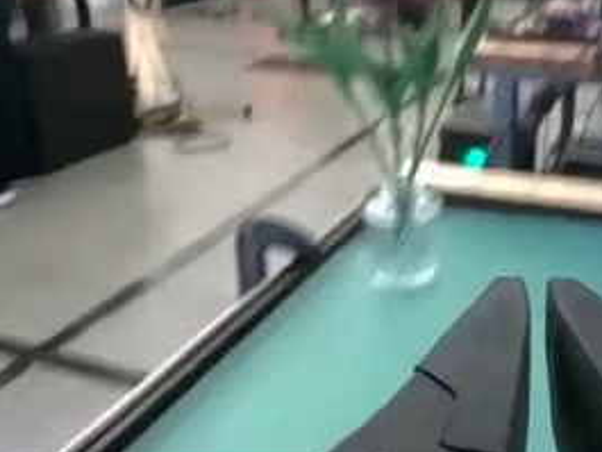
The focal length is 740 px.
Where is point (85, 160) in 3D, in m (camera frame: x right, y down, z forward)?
(-1.033, -0.335, 3.975)

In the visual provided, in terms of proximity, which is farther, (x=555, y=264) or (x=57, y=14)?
(x=57, y=14)

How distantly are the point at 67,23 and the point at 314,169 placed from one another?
5.321 feet

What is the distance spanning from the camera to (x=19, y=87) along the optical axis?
362.6 centimetres

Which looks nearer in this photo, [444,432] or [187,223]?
[444,432]

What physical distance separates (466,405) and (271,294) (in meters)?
0.635

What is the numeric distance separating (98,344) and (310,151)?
1725 millimetres

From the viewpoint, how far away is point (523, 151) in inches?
80.05

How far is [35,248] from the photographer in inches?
120.81

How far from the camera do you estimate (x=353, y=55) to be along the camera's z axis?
59.4 centimetres

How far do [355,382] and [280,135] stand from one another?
11.873 feet

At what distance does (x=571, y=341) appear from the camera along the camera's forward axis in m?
0.082

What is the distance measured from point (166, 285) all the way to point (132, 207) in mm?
757

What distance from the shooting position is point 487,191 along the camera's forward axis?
0.858 m

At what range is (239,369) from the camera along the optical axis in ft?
2.016

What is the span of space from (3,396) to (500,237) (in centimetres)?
180.4

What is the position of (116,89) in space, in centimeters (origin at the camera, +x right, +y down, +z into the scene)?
(-90.5, -70.1, 402.7)

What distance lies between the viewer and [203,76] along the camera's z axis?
5200 millimetres

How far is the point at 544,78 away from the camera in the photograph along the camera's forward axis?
173.1cm

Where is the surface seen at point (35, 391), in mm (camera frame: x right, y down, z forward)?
(-692, 443, 2222)

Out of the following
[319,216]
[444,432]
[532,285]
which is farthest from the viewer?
[319,216]

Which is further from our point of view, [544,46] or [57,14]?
[57,14]

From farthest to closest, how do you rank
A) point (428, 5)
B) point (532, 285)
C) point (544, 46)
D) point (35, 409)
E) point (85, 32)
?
point (85, 32) → point (35, 409) → point (544, 46) → point (532, 285) → point (428, 5)
